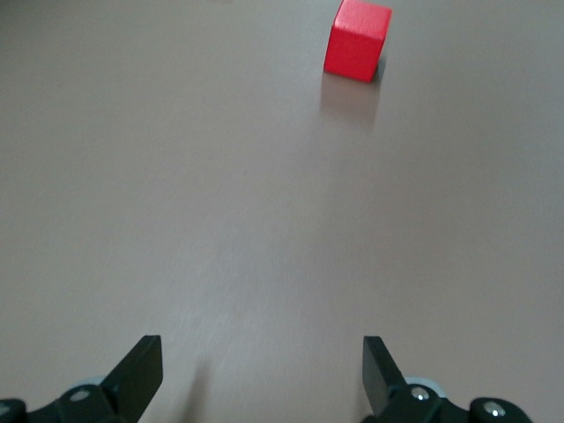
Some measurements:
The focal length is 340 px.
<question>Tell me the distance from the camera to the spot at pixel (275, 233).</question>
<answer>Roughly 23.9 cm.</answer>
<question>Tell me the distance from the camera to the spot at pixel (151, 341).</question>
<answer>Roughly 14.1 cm.</answer>
<question>Tell me the distance from the camera to the spot at pixel (240, 252).</question>
<answer>Roughly 23.0 cm.</answer>
<question>Tell me the distance from the camera to the spot at pixel (278, 284).</question>
<answer>Roughly 22.1 cm.</answer>
<question>Tell me the distance from the camera to the spot at pixel (210, 310).</question>
<answer>Roughly 20.9 cm.</answer>
<question>Tell me the distance from the camera to the spot at pixel (510, 219).</question>
<answer>Roughly 26.0 cm.</answer>
